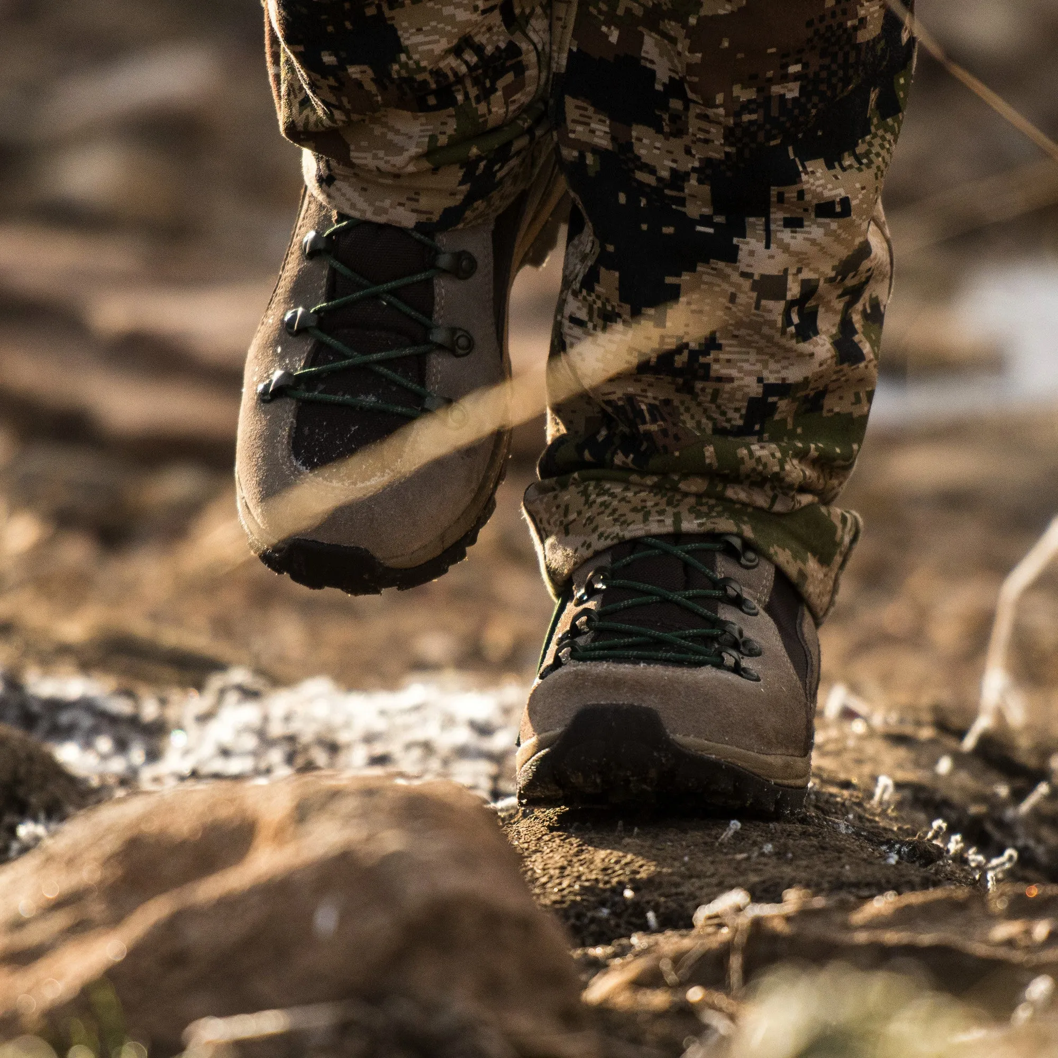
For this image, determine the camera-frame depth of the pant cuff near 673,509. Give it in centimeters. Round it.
I'd say 83 cm.

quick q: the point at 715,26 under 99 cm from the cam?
Yes

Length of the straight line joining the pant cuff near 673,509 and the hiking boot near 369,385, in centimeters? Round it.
That's roughly 14 cm.

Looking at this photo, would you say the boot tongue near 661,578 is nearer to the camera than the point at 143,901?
No

